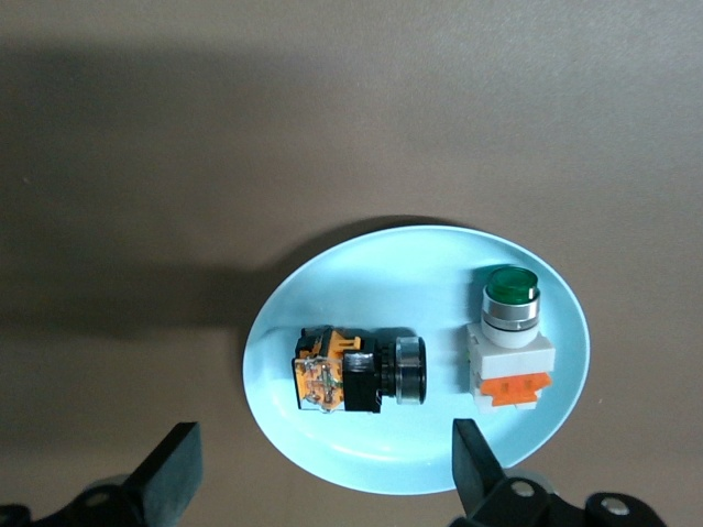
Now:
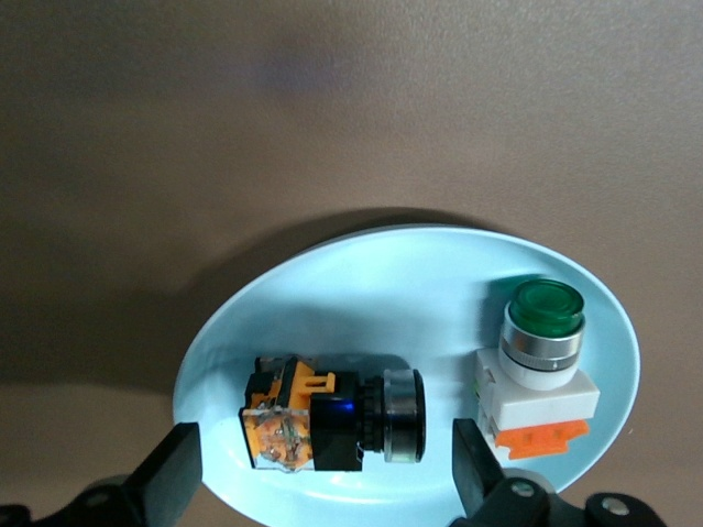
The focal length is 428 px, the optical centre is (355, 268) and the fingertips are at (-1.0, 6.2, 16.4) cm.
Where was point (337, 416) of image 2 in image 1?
[362, 367]
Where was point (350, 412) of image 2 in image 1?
[371, 363]
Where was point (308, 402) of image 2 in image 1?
[341, 356]
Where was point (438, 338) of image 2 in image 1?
[437, 314]
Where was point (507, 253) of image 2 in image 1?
[484, 247]
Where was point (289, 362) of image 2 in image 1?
[326, 331]
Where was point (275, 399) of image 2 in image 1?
[317, 354]
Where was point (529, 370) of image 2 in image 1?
[501, 331]
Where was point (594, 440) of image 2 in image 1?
[558, 395]
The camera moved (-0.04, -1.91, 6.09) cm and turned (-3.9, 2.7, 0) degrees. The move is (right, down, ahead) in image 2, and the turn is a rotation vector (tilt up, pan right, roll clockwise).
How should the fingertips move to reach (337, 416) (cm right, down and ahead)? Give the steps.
Same point in image 1: (362, 367)
Lens distortion: small
Without the rotation = (362, 367) rotated by (3.9, -2.7, 0) degrees = (342, 337)
Parallax in y = 337 − 416 = -79 px
Pixels from centre = 337 − 268 = 69 px
Depth = (focal length × move down − pixels from centre × move ahead) ÷ parallax = (428 × (-1.91) − 69 × 6.09) ÷ (-79) = (-817.48 − 420.21) ÷ (-79) = -1237.69 ÷ (-79) = 15.7 cm
Right of the camera = (x − centre x) × depth ÷ focal length = (337 − 355) × 15.7 ÷ 428 = -0.7 cm
Down from the camera = (y − centre y) × depth ÷ focal length = (416 − 268) × 15.7 ÷ 428 = 5.4 cm
From the fingertips = (right, down, depth) − fingertips = (-0.7, 5.4, 15.7) − (-1.0, 6.2, 16.4) = (0.3, -0.8, -0.7) cm
Is that point where the fingertips would close? yes
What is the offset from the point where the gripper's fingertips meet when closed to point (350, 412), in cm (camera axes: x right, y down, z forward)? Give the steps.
Same point in image 1: (371, 363)
Lens distortion: small
Without the rotation = (371, 363) rotated by (3.9, -2.7, 0) degrees = (351, 333)
Parallax in y = 333 − 412 = -79 px
Pixels from centre = 333 − 268 = 65 px
Depth = (focal length × move down − pixels from centre × move ahead) ÷ parallax = (428 × (-1.91) − 65 × 6.09) ÷ (-79) = (-817.48 − 395.85) ÷ (-79) = -1213.33 ÷ (-79) = 15.4 cm
Right of the camera = (x − centre x) × depth ÷ focal length = (350 − 355) × 15.4 ÷ 428 = -0.2 cm
Down from the camera = (y − centre y) × depth ÷ focal length = (412 − 268) × 15.4 ÷ 428 = 5.2 cm
From the fingertips = (right, down, depth) − fingertips = (-0.2, 5.2, 15.4) − (-1.0, 6.2, 16.4) = (0.8, -1.0, -1.0) cm
Is that point where the fingertips would close? maybe
